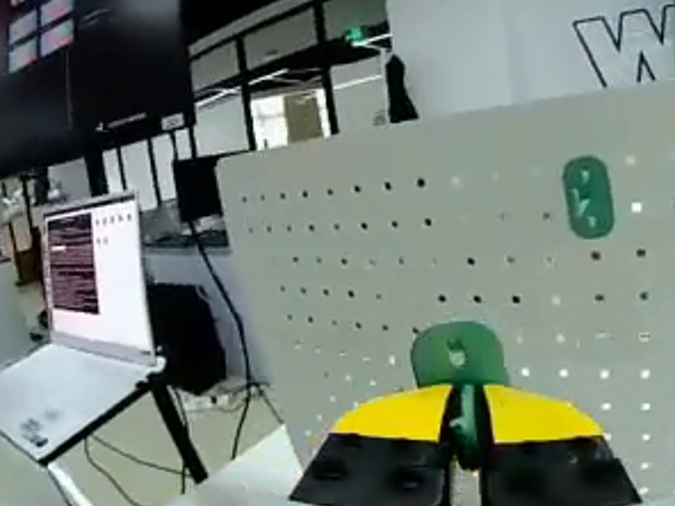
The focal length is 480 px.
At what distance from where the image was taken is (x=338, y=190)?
343 millimetres

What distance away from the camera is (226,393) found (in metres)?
2.511

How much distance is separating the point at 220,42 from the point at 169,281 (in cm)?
298.7

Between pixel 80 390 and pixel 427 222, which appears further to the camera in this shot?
pixel 80 390

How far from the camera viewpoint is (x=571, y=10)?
2173 millimetres

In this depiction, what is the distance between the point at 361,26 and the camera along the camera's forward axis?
354.8 cm

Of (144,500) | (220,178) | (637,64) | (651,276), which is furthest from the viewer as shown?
(637,64)

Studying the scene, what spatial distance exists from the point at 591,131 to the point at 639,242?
0.218ft

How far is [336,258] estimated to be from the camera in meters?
0.364

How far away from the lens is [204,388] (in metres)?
2.592

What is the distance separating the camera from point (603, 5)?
6.759 feet

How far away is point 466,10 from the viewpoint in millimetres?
2408

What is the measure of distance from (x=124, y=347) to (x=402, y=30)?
8.424 ft

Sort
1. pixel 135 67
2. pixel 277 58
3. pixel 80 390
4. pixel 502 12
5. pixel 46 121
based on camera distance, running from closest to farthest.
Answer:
pixel 135 67 → pixel 46 121 → pixel 80 390 → pixel 502 12 → pixel 277 58

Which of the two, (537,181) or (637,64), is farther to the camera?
(637,64)

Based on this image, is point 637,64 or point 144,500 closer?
point 144,500

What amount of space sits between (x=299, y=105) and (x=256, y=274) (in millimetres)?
4004

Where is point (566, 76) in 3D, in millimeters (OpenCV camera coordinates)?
(1238, -957, 2292)

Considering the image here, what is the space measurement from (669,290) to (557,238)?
0.071 metres

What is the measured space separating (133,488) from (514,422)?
80.63 inches

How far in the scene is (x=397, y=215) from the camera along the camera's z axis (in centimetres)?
31.5

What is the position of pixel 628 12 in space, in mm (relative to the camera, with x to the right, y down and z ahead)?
(1512, -1261, 1983)

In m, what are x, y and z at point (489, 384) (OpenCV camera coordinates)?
(0.038, 0.036, 0.121)
